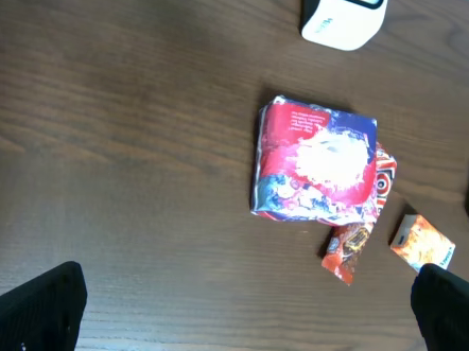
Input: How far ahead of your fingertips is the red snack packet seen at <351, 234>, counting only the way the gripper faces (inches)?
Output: 9.5
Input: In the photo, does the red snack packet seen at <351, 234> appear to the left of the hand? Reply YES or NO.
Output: NO.
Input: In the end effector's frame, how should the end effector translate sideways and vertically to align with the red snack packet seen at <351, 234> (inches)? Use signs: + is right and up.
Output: 4.6, -6.8
